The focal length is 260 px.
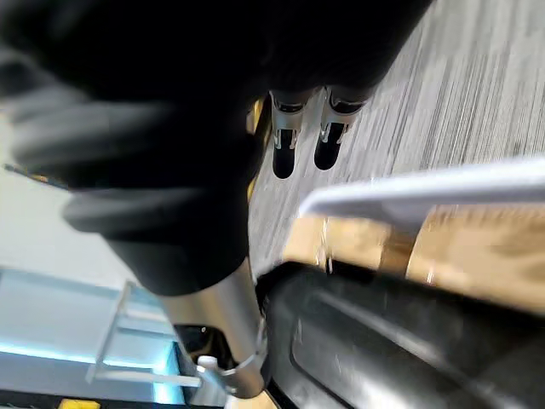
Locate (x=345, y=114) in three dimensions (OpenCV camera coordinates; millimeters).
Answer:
(39, -49, 125)

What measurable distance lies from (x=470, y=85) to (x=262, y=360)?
3.064 feet

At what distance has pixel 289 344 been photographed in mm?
228

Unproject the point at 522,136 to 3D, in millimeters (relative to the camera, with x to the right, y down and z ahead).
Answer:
(555, -168, 543)

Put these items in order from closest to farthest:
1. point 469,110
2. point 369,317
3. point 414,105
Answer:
point 369,317 < point 469,110 < point 414,105

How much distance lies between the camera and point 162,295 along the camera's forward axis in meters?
0.07

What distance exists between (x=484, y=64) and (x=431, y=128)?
0.645 ft

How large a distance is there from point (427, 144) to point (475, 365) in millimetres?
769

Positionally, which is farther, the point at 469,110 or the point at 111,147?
the point at 469,110

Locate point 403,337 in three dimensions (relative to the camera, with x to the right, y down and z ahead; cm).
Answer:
(10.5, 9.4, 19.5)

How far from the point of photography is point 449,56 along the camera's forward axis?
810 millimetres

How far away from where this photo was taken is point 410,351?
187mm

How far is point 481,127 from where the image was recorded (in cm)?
63.8

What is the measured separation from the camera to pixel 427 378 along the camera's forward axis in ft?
0.56

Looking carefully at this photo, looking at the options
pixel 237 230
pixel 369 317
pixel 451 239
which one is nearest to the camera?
pixel 237 230

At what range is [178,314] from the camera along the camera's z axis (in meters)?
0.08

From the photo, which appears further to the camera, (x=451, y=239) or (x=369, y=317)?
(x=369, y=317)

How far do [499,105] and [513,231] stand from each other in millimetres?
688

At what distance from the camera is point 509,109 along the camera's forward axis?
0.59m

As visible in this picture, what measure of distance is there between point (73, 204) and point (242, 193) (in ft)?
0.13

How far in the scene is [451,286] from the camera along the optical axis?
0.17 metres

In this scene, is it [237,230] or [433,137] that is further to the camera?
[433,137]
